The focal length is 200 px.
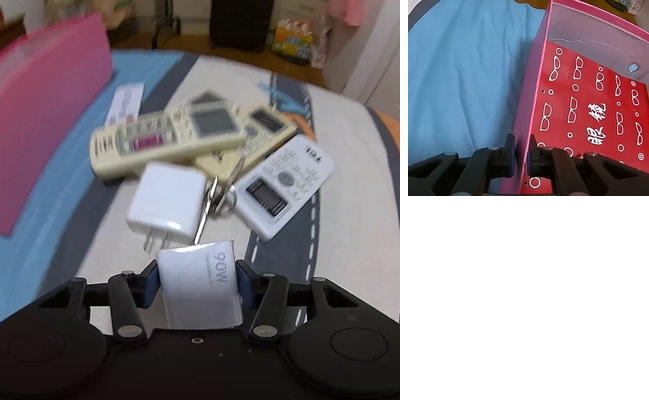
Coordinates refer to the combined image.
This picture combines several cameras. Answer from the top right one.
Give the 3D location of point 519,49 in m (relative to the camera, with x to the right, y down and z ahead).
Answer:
(-0.013, -0.074, 0.303)

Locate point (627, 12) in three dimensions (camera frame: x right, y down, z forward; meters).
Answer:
(0.849, -0.716, 1.446)

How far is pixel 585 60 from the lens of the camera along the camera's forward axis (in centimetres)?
28.6

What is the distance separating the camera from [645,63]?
0.280 meters

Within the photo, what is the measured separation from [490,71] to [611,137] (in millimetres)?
182

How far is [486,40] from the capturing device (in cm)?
29.0

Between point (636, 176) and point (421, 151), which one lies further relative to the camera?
point (421, 151)

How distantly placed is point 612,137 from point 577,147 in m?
0.054

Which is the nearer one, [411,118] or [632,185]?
[632,185]

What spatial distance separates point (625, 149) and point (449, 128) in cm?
22.0

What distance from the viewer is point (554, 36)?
27.3 cm

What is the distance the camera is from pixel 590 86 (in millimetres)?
268

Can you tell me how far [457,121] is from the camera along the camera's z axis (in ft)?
0.727

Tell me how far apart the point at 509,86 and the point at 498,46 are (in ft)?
0.232

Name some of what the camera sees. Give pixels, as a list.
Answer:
- open pink box (530, 98)

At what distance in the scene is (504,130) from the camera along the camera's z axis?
237 millimetres

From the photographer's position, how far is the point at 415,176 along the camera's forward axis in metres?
0.068

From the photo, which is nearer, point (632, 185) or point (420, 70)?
point (632, 185)
